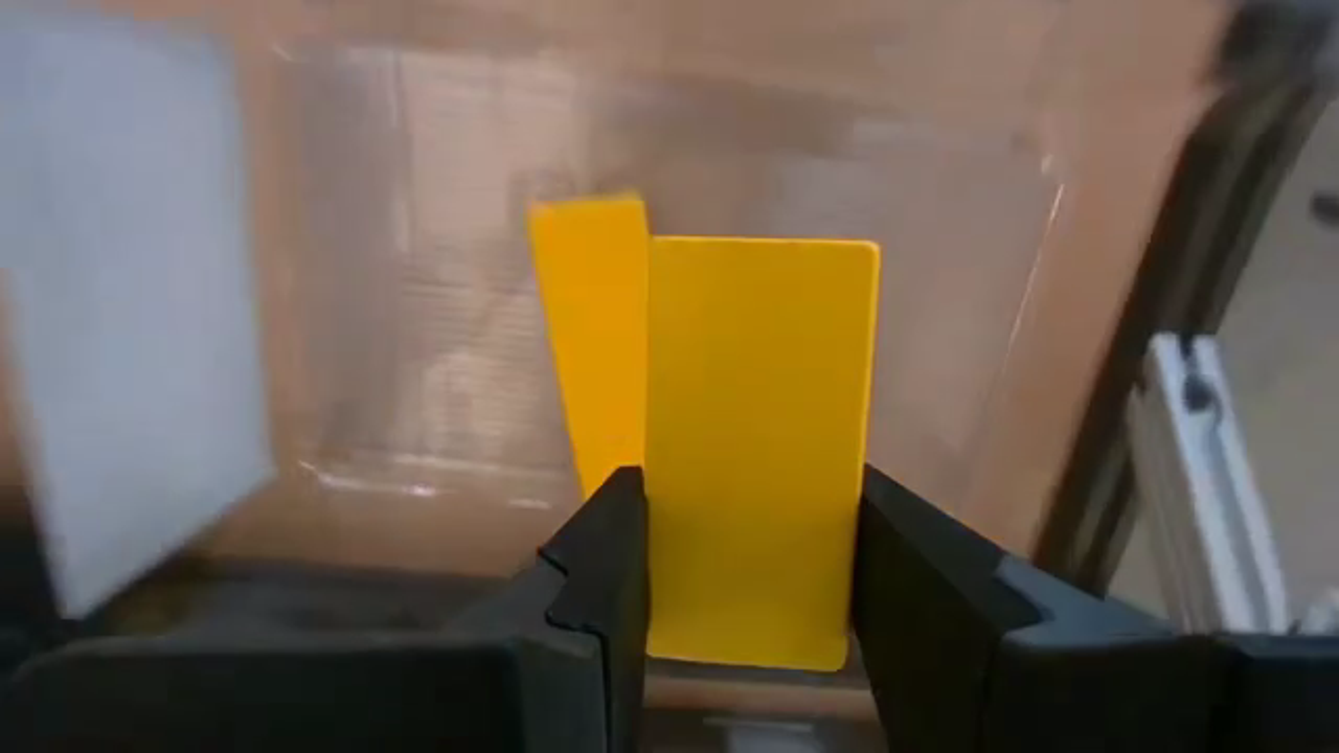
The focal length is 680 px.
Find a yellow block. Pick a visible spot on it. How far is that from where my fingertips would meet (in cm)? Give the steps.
Where the fingertips would meet: pixel (738, 500), depth ≈ 11.0 cm
Yellow block: pixel (760, 321), depth ≈ 8.7 cm
Forward = object depth − fingertip depth = 8.7 − 11.0 = -2.3 cm
Right of the fingertips ≈ 0.1 cm
Down from the fingertips ≈ -2.7 cm
Distance = √(forward² + right² + down²) = √((-2.3)² + 0.1² + (-2.7)²) = 3.5 cm
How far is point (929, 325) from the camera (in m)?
0.22
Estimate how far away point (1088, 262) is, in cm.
21.9
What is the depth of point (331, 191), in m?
0.18
